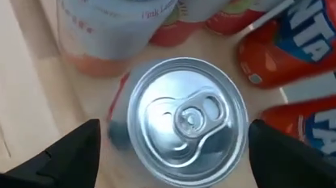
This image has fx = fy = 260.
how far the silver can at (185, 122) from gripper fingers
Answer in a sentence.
The gap between the jaw tips and the silver can at (185, 122) is about 7 mm.
